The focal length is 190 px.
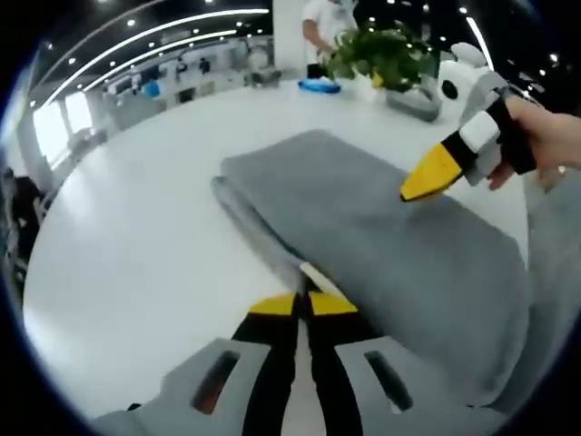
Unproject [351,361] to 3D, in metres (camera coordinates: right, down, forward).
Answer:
(0.019, 0.052, 0.051)

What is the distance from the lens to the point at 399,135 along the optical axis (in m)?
0.33

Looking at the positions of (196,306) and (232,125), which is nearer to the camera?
(196,306)

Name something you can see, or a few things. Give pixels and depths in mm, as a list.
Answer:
- white table (136, 245): 152 mm

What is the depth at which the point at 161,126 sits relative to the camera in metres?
0.46

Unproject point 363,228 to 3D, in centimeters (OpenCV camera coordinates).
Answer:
(5.2, 1.1, 14.5)

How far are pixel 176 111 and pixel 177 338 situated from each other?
2.718ft

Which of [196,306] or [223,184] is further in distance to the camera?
[223,184]

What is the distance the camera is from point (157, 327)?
0.326 feet

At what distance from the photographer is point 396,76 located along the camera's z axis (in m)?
0.40

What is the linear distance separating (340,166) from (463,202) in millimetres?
183

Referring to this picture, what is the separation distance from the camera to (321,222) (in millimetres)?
153

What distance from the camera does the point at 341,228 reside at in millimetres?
146

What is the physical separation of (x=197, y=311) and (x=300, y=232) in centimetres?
10.1

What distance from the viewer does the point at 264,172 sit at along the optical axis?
0.20 metres

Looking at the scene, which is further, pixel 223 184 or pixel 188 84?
pixel 188 84

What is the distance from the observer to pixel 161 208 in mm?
192

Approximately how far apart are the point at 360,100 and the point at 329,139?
0.45 metres
